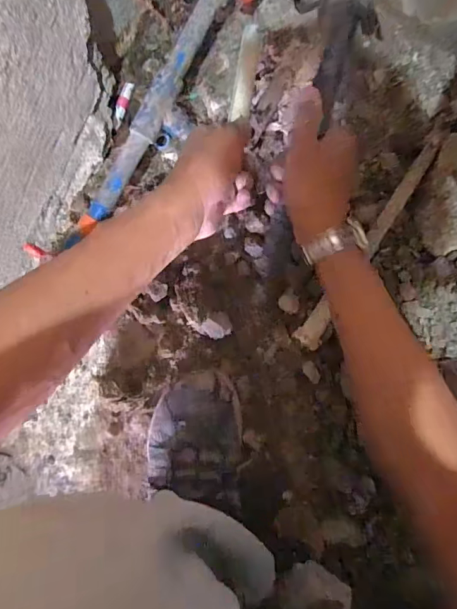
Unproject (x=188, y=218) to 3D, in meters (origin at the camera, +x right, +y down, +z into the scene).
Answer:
(-0.034, -0.072, 0.348)

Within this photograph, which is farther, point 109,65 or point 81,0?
point 109,65

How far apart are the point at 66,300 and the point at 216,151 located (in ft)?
0.546

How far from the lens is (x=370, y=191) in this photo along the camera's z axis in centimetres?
49.8

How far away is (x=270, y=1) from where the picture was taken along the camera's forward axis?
0.471 meters

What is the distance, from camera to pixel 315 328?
470mm

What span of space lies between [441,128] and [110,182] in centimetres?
35.2

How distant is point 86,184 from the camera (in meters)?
0.513

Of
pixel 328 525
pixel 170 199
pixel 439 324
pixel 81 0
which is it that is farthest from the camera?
pixel 328 525

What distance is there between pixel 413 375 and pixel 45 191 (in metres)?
0.416

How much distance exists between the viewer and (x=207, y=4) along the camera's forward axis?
1.304 feet

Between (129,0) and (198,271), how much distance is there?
1.057ft

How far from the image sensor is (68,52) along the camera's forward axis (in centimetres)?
38.4

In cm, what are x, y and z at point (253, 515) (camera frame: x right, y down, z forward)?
(2.9, 24.5, 50.1)

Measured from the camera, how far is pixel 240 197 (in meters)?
0.393

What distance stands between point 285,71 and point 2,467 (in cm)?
60.5

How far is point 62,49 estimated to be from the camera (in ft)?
1.233

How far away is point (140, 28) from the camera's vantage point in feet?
1.659

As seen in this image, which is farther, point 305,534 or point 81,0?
point 305,534

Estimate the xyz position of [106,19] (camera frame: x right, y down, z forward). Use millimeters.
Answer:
(-131, -307, 441)

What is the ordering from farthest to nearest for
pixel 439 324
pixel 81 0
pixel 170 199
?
pixel 439 324, pixel 81 0, pixel 170 199

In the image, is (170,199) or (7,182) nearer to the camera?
(170,199)

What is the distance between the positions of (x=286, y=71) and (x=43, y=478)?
584 mm
